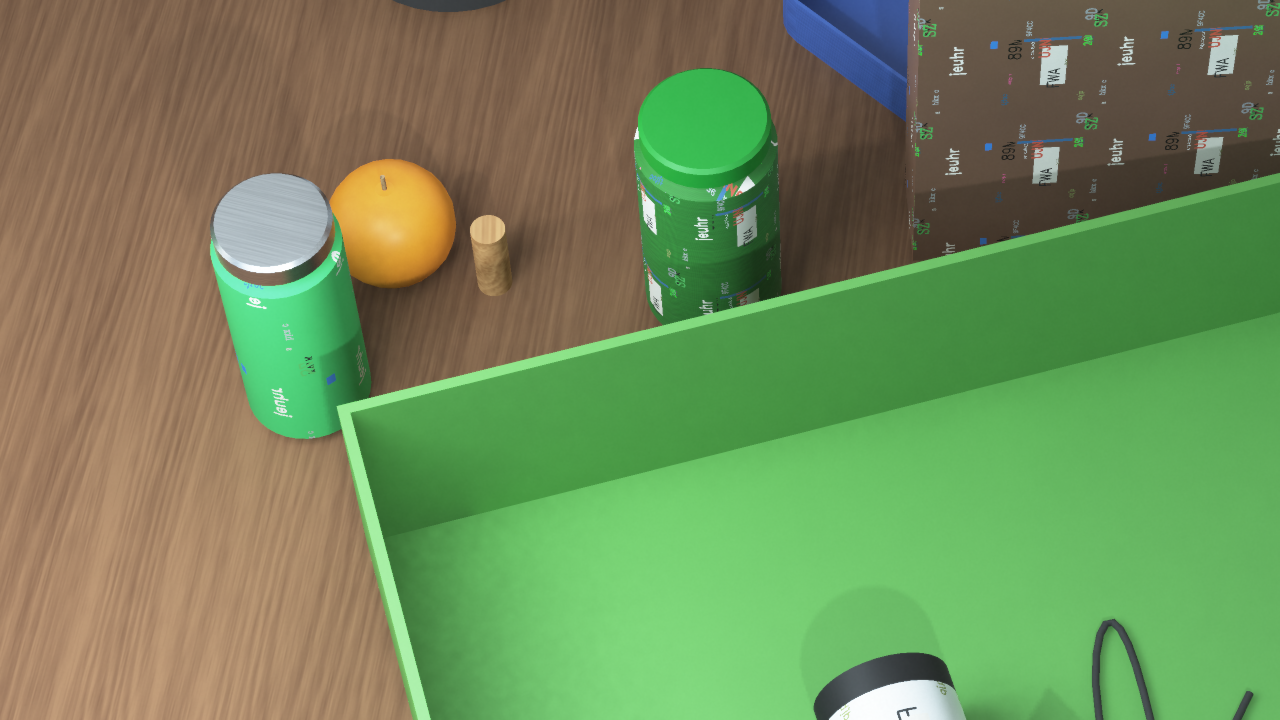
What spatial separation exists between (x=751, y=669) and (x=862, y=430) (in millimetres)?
146

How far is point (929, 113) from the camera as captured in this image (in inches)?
68.54

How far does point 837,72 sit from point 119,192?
388 millimetres

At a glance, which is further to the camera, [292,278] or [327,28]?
[327,28]

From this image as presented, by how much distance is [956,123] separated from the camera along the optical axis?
1.749 meters

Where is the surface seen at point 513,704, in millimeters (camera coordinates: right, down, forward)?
(-61, 165, 1713)

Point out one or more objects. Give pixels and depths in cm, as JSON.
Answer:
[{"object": "jar", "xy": [289, 303], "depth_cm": 169.8}]

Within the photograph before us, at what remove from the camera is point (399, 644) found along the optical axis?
1.600m

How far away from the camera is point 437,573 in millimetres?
1755

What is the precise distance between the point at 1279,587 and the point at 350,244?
493 mm

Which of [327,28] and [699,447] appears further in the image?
[327,28]

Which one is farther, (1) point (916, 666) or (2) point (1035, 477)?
(2) point (1035, 477)

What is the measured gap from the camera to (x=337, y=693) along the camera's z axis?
172.4 cm

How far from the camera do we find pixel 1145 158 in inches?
70.03

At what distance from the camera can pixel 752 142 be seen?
1.708 meters

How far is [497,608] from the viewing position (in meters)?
1.742

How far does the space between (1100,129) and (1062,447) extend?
0.159m

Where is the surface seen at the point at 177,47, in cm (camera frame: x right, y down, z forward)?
(-25.2, -17.0, 194.7)
